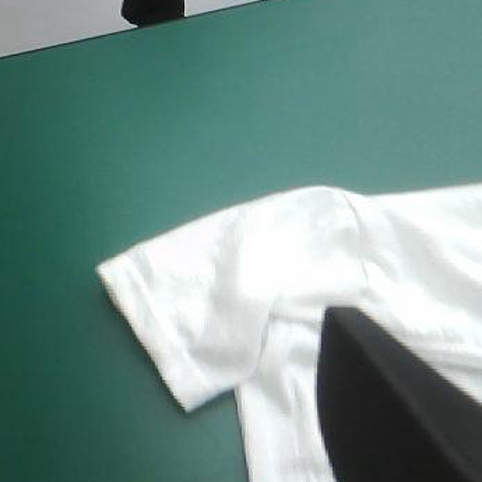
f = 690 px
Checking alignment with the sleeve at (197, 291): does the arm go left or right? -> In this image, the sleeve at (197, 291) sits on the gripper's right.
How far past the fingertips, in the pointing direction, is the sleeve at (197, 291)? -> In the pointing direction, the distance still to close between the jaws and the sleeve at (197, 291) is 25 centimeters.
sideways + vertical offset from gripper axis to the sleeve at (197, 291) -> To center the sleeve at (197, 291) on the tool axis, the gripper moves 3 centimeters right and 13 centimeters down.
